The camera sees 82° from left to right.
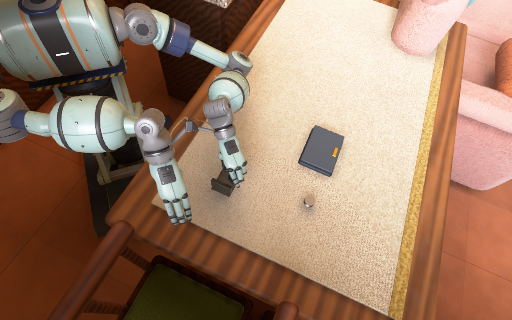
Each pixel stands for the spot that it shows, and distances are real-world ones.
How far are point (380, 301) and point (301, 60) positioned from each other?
985 millimetres

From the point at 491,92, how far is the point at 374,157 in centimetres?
89.7

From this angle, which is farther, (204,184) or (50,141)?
(50,141)

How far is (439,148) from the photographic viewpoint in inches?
46.36

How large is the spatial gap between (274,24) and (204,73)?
1.707ft

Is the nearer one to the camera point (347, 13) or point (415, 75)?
point (415, 75)

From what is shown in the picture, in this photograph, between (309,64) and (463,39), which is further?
(463,39)

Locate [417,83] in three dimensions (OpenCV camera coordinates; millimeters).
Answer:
(722, -342, 1322)

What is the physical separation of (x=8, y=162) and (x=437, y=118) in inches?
90.27

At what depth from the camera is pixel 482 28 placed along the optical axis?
79.30 inches

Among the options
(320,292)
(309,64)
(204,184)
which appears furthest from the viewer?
(309,64)

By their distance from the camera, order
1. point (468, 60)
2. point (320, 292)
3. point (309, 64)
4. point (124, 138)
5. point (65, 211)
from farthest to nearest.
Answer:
1. point (468, 60)
2. point (65, 211)
3. point (309, 64)
4. point (320, 292)
5. point (124, 138)

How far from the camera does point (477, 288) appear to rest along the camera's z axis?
1664mm

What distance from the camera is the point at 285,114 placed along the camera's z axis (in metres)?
1.167

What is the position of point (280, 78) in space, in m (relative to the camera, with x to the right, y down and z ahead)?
(0.104, -0.346, 1.256)

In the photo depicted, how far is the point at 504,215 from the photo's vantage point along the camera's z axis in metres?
1.901

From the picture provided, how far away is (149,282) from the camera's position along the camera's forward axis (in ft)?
3.404

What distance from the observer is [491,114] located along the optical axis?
57.12 inches

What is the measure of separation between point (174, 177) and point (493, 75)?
2.035m

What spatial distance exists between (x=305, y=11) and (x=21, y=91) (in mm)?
1700

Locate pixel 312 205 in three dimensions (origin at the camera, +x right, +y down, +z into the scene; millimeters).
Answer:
(186, 150, 972)

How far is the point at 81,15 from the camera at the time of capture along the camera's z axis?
0.782 m

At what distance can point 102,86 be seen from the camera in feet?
3.285
